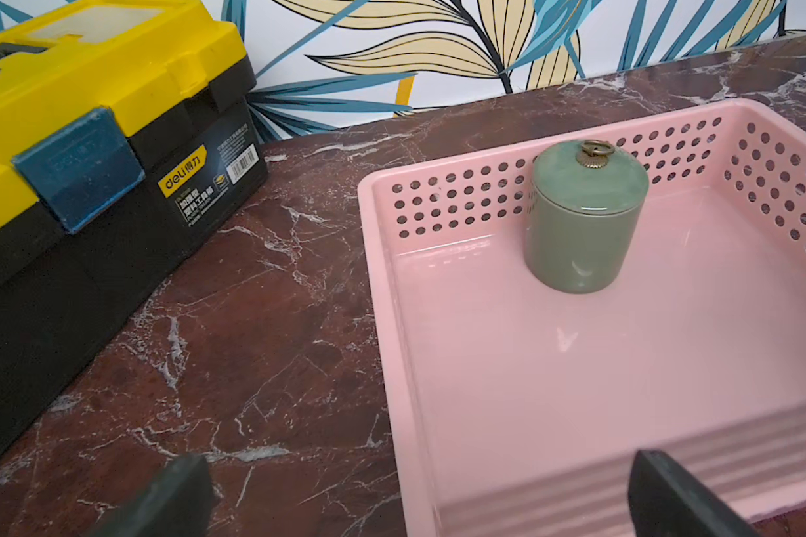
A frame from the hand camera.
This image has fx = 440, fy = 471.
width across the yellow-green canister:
7.5 cm.
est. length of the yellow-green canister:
11.0 cm.
